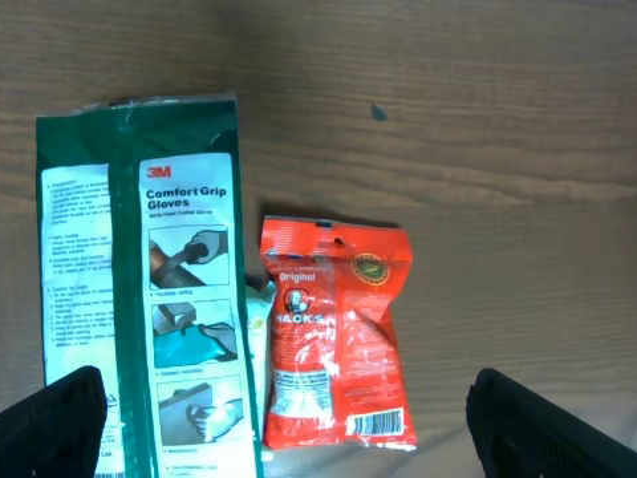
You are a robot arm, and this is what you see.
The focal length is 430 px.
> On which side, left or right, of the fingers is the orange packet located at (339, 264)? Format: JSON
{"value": "right"}
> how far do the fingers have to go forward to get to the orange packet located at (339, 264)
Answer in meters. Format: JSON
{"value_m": 0.196}
